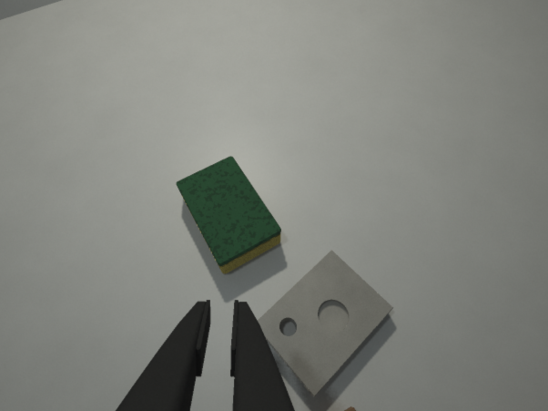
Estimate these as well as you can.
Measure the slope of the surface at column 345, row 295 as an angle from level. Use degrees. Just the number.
0
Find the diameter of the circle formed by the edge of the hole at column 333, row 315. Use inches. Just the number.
1
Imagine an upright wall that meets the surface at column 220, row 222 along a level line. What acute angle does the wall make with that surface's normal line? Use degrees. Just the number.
0
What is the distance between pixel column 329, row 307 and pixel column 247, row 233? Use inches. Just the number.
4
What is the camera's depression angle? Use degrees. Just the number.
62
